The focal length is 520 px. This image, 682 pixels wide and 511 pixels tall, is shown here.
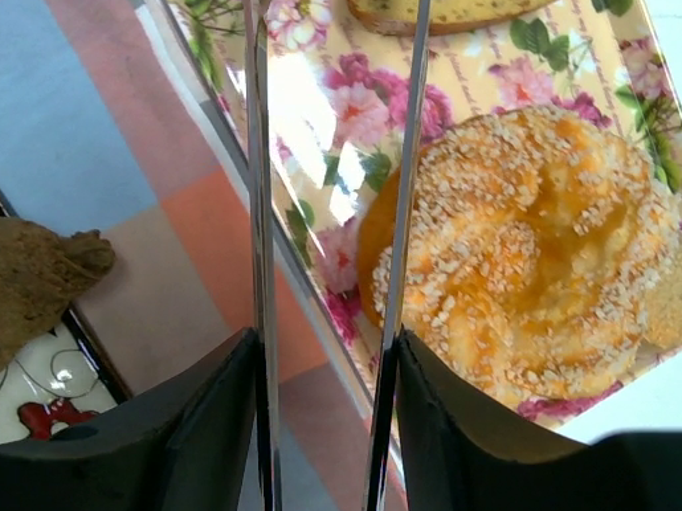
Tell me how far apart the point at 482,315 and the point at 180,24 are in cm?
17.4

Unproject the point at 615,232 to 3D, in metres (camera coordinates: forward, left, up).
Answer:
(0.188, -0.101, 0.008)

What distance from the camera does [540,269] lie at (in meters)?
0.207

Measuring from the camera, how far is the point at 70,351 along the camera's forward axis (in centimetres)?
21.9

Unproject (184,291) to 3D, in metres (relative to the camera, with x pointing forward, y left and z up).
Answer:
(0.239, 0.072, -0.017)

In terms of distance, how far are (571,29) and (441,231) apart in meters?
0.163

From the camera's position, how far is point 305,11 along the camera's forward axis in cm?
24.4

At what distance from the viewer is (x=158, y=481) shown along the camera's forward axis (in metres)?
0.069

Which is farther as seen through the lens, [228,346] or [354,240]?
[354,240]

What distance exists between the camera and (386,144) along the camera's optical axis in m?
0.254

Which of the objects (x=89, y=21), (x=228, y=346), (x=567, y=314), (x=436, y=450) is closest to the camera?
(x=436, y=450)

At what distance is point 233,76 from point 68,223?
0.098 m

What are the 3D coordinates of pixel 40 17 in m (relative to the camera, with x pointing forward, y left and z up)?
(0.224, 0.127, 0.100)

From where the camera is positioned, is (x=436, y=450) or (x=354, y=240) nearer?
(x=436, y=450)

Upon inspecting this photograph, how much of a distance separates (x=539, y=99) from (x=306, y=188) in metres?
0.129

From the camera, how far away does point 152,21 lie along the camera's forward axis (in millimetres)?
229

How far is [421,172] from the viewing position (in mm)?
189

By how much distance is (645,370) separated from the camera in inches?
10.91

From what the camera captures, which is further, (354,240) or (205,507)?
(354,240)

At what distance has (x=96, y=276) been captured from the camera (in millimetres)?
195

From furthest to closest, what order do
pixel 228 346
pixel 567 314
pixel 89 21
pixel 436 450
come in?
pixel 89 21, pixel 567 314, pixel 228 346, pixel 436 450

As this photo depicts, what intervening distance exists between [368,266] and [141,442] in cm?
17.3

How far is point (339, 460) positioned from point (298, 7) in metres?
0.219
